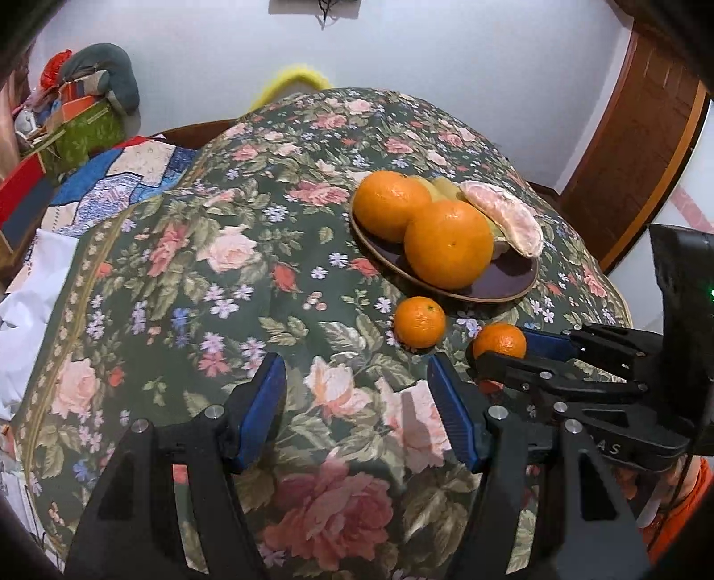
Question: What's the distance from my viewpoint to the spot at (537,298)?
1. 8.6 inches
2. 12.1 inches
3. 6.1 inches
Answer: 1. 8.6 inches

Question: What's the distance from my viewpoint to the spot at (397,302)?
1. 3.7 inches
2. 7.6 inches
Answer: 2. 7.6 inches

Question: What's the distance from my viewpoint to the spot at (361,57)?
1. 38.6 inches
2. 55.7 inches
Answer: 1. 38.6 inches

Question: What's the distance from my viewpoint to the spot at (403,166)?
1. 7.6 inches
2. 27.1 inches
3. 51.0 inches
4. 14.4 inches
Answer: 4. 14.4 inches

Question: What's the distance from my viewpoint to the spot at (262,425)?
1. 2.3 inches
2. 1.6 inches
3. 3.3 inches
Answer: 3. 3.3 inches

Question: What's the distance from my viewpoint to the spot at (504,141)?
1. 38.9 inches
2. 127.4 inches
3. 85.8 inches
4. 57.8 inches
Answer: 4. 57.8 inches

